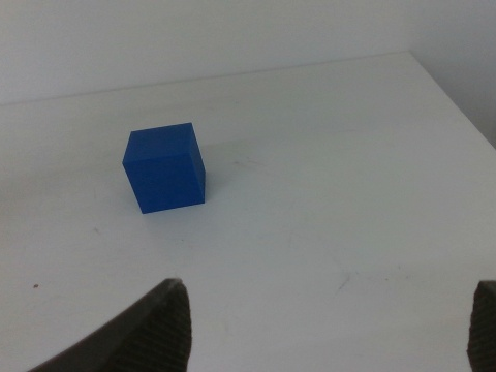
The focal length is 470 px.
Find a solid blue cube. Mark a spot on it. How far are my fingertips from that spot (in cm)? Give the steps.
Where the fingertips would meet: pixel (328, 314), depth ≈ 11.9 cm
Solid blue cube: pixel (163, 163), depth ≈ 36.0 cm
Ahead = object depth - fingertip depth = 36.0 - 11.9 = 24.1 cm
Right of the fingertips ≈ -11.2 cm
Down from the fingertips ≈ -5.1 cm
Distance = √(ahead² + right² + down²) = √(24.1² + (-11.2)² + (-5.1)²) = 27.1 cm
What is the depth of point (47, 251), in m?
0.359
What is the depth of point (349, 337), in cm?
27.1
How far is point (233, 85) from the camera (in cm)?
59.4
